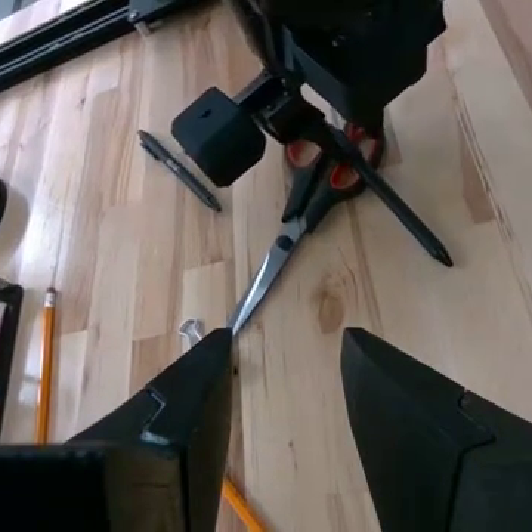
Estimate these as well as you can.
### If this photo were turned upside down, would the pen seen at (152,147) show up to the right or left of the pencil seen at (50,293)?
Left

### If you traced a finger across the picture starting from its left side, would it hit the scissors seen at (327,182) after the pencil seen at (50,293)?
Yes

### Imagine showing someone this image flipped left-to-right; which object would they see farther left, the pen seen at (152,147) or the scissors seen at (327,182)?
The scissors

